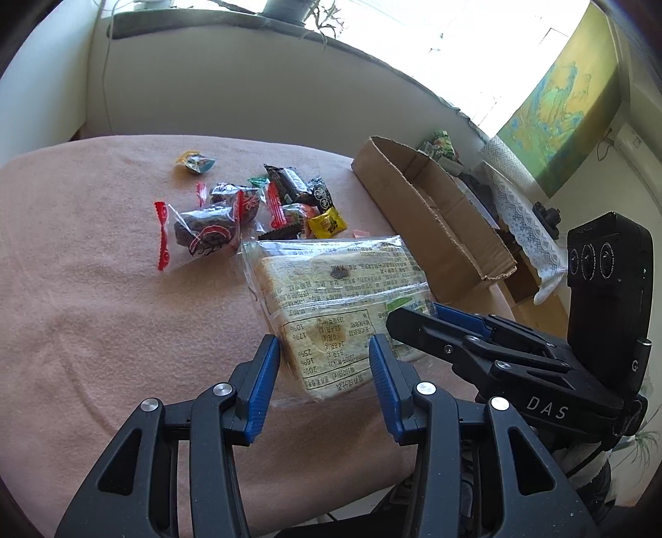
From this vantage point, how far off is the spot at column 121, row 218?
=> about 169 mm
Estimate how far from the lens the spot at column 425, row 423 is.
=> about 66 mm
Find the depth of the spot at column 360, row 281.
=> about 143 mm
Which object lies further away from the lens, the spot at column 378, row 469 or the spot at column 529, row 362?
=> the spot at column 378, row 469
